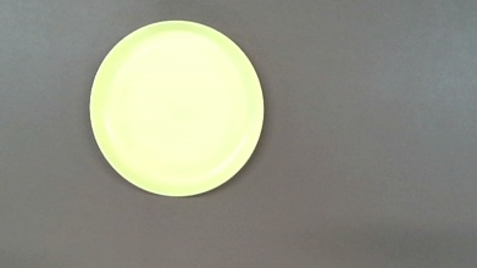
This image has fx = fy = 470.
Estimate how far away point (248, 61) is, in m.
0.496
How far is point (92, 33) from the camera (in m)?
0.511
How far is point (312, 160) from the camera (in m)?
0.526
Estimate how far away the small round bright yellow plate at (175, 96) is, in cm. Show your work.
True span ≈ 18.7 cm
Edges: (176, 21), (176, 195)
Span in pixels = 195 - 21 = 174 px
Depth = focal length * true span / span in pixels = 470 * 18.7 / 174 = 50.5 cm
